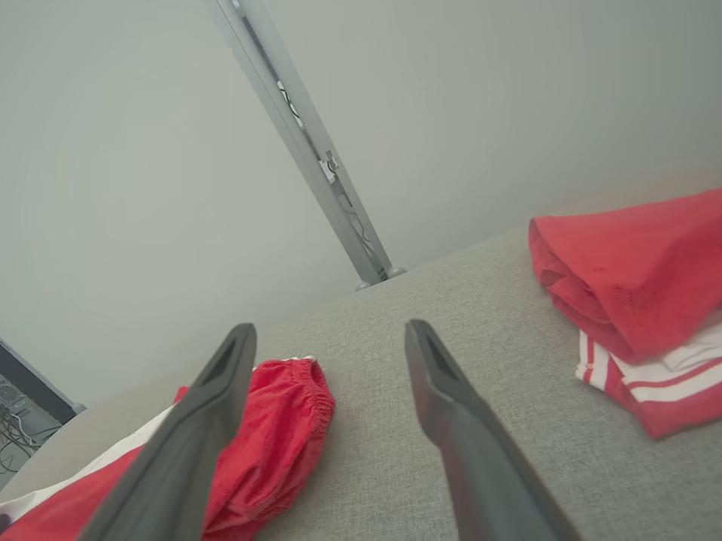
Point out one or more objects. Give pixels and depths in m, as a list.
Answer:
- garment [281, 428]: 0.220 m
- red jersey [671, 278]: 0.211 m

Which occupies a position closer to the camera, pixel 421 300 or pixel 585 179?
pixel 421 300

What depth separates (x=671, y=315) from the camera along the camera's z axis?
7.94 inches

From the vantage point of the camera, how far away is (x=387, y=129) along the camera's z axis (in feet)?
2.044

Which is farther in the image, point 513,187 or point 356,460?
point 513,187

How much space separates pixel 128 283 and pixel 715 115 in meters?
1.059

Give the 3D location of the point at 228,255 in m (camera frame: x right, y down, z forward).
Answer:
(-0.272, -0.032, 0.726)

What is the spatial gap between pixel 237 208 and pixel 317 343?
411 millimetres

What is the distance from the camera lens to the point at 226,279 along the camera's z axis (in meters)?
0.749

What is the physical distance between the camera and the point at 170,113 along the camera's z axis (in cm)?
61.2

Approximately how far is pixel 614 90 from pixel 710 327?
50.7cm

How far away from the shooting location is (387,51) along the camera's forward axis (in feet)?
1.873

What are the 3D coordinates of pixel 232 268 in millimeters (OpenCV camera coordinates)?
(-268, -4, 738)

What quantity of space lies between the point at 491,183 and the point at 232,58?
1.587 feet

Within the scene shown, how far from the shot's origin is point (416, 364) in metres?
0.095

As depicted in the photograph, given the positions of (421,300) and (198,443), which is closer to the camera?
(198,443)

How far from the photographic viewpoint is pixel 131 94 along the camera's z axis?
23.36 inches

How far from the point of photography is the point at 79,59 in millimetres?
564
